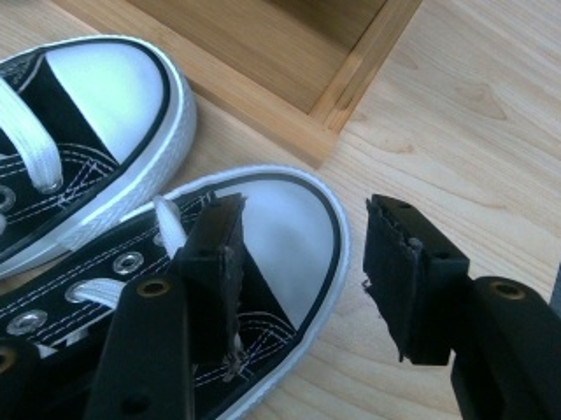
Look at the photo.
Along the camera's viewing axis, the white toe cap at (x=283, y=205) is 0.187 m out.
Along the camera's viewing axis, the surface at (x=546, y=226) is 0.234 m out.
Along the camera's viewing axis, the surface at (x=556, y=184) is 0.245 m out.
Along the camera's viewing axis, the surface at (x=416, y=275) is 0.076 m out.
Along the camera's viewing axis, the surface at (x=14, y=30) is 0.198 m out.
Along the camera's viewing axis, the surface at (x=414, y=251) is 0.078 m out.
